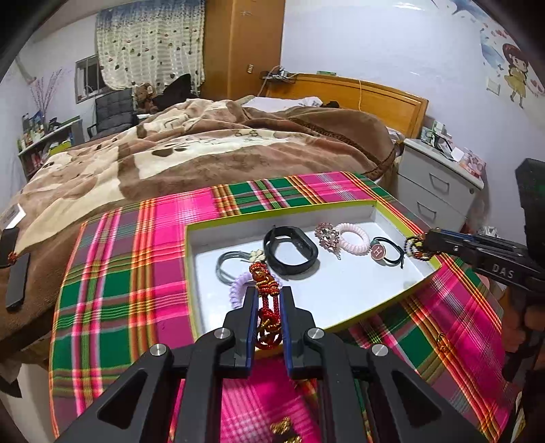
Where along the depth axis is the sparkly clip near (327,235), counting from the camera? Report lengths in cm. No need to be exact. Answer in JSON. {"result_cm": 26}
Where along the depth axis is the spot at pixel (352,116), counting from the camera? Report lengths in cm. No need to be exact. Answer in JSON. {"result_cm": 77}
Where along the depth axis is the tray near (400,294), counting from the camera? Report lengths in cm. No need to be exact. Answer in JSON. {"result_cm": 17}
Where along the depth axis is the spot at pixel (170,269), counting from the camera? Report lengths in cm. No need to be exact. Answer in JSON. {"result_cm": 21}
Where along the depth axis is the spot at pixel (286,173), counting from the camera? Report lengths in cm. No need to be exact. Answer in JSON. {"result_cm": 56}
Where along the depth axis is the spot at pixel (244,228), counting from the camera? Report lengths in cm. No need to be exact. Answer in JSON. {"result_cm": 25}
